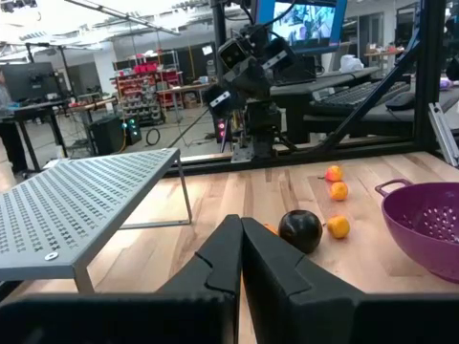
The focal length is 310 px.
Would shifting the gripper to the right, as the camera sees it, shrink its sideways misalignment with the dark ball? yes
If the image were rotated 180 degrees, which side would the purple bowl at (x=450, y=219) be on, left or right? left
